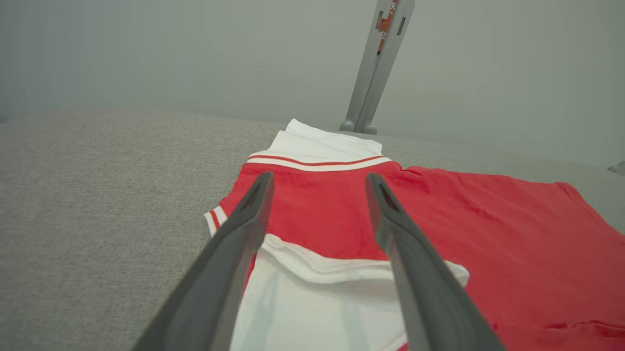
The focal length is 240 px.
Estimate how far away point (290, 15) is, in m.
0.495
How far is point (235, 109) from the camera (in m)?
0.621
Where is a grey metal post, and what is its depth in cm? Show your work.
Pixel: (378, 64)
Endpoints: (361, 60), (391, 69)
Size in the image = sqrt((391 - 361)**2 + (69 - 60)**2) = 31 px
True size ~ 7.6 cm
Distance from the camera = focal length * true size / size in the image = 240 * 7.6 / 31 = 58.8 cm
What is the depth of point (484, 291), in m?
0.173
